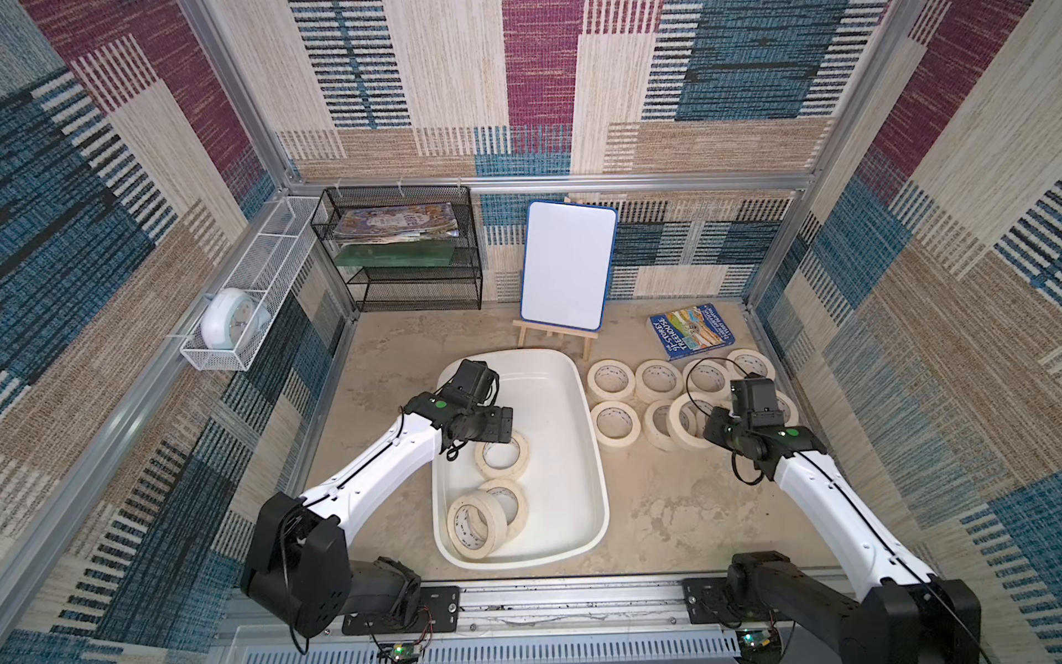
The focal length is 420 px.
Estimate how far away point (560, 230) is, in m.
1.01
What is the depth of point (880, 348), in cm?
81.6
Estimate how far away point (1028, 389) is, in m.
0.57
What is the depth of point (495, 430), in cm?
76.2
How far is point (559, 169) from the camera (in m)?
0.96
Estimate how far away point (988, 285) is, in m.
0.61
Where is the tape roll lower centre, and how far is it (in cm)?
(517, 526), 81.2 cm
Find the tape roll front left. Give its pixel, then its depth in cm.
(477, 529), 80.4 cm
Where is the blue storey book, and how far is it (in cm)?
(684, 332), 113.3 cm
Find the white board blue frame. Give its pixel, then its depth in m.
(568, 250), 0.996 m
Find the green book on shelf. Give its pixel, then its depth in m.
(366, 255), 1.008 m
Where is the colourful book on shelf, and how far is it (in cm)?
(418, 220), 87.6 cm
